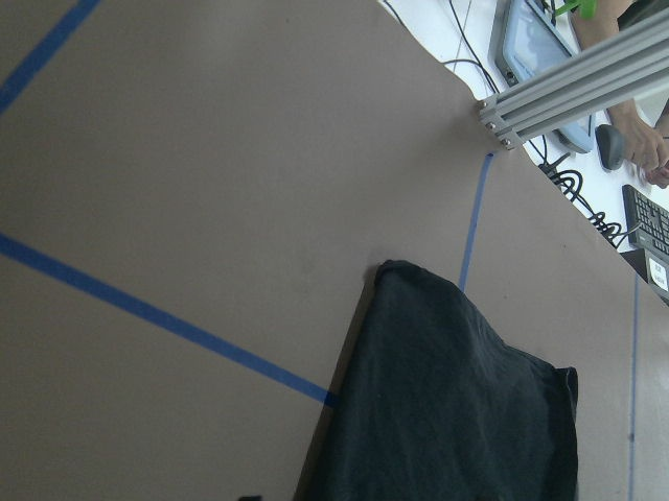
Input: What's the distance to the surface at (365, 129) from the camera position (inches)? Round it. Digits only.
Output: 18
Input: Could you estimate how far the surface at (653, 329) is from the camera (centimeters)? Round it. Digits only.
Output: 78
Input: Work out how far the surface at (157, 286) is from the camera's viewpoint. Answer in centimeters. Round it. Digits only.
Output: 30
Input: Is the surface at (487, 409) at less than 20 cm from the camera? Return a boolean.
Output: False
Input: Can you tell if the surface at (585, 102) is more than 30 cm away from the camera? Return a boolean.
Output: True
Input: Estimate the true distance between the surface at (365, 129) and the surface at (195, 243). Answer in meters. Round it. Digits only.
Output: 0.21
